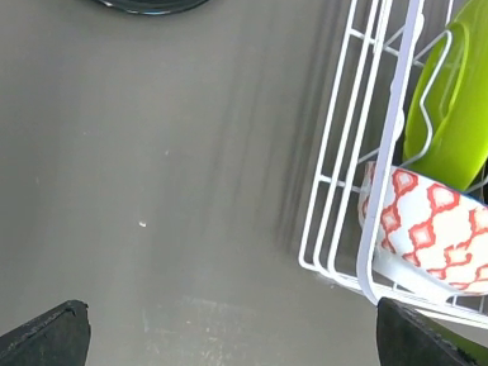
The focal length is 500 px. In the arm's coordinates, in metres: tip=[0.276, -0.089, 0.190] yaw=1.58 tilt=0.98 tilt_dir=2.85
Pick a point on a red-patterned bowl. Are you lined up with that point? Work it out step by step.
Red-patterned bowl: pixel (444, 246)
Where the gripper would land if lowered straight down: (123, 291)
Error right in the picture ≈ 0.148 m
Error up in the picture ≈ 0.025 m
Picture right, in the arm's axes = (cos(yaw), sin(yaw)) = (cos(1.58), sin(1.58)) = (-0.009, 1.000)
Picture up, in the arm's axes = (-sin(yaw), cos(yaw)) = (-1.000, -0.009)
Move = error right · picture right + error up · picture up = 0.148 · (-0.009, 1.000) + 0.025 · (-1.000, -0.009) = (-0.026, 0.148) m
New position = tip + move = (0.276, -0.089) + (-0.026, 0.148) = (0.250, 0.059) m
Distance to move = √((-0.026)² + 0.148²) = 0.150 m
Lined up (within 0.02 m)? 0.150 ≥ 0.02, so no
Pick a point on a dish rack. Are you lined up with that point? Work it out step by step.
Dish rack: pixel (416, 3)
Where the gripper would land if lowered straight down: (123, 291)
Error right in the picture ≈ 0.142 m
Error up in the picture ≈ 0.162 m
Picture right, in the arm's axes = (cos(yaw), sin(yaw)) = (cos(1.58), sin(1.58)) = (-0.009, 1.000)
Picture up, in the arm's axes = (-sin(yaw), cos(yaw)) = (-1.000, -0.009)
Move = error right · picture right + error up · picture up = 0.142 · (-0.009, 1.000) + 0.162 · (-1.000, -0.009) = (-0.163, 0.141) m
New position = tip + move = (0.276, -0.089) + (-0.163, 0.141) = (0.113, 0.052) m
Distance to move = √((-0.163)² + 0.141²) = 0.216 m
Lined up (within 0.02 m)? 0.216 ≥ 0.02, so no
